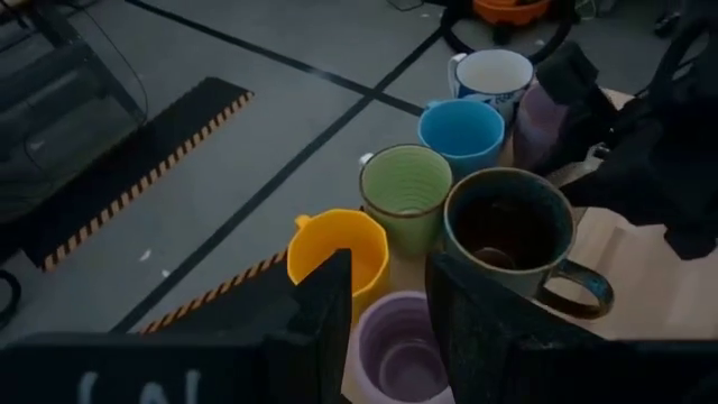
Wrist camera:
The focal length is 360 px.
Prompt: If the blue mug at pixel (460, 122) were moved to the other side of the orange mug at pixel (342, 228), which way would it travel in the picture, left or right?
Options: right | left
Response: left

Prompt: Scanning the photo from left to right, which object comes up first: the dark mug at pixel (509, 228) or the orange mug at pixel (342, 228)?
Options: the dark mug | the orange mug
Response: the orange mug

